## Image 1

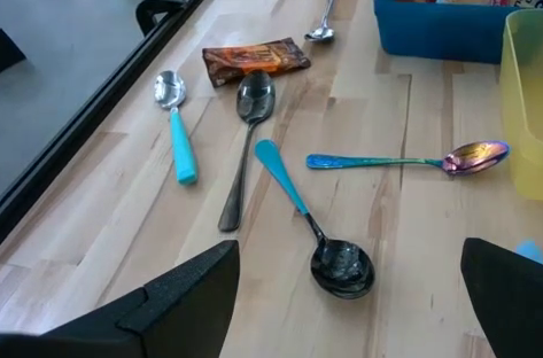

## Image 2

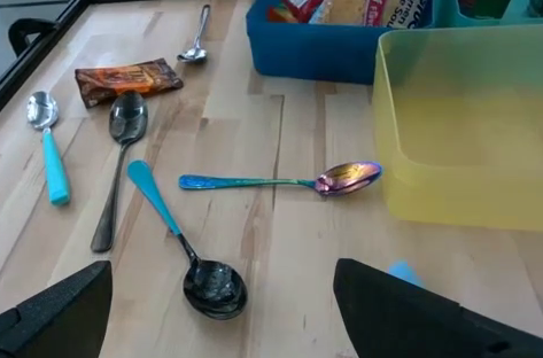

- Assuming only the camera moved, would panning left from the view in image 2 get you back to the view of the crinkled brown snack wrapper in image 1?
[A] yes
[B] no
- A
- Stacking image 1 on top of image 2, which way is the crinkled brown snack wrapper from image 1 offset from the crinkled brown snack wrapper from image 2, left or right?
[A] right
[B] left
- A
